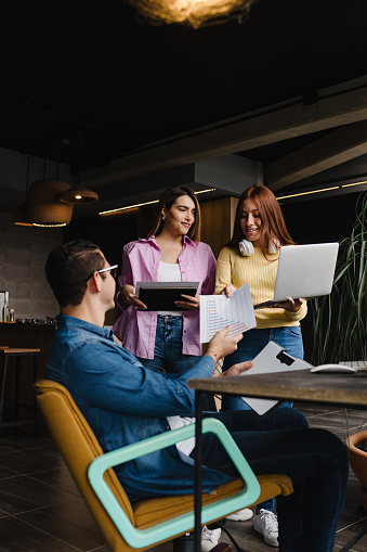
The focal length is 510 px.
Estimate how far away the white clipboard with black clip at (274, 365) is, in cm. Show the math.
Opposite edges: (303, 360), (255, 412)
True size ≈ 23.7 cm
Apparent size = √((303 - 255)² + (412 - 360)²) = 71 px
Depth = focal length × true size / apparent size = 510 × 23.7 / 71 = 170.2 cm
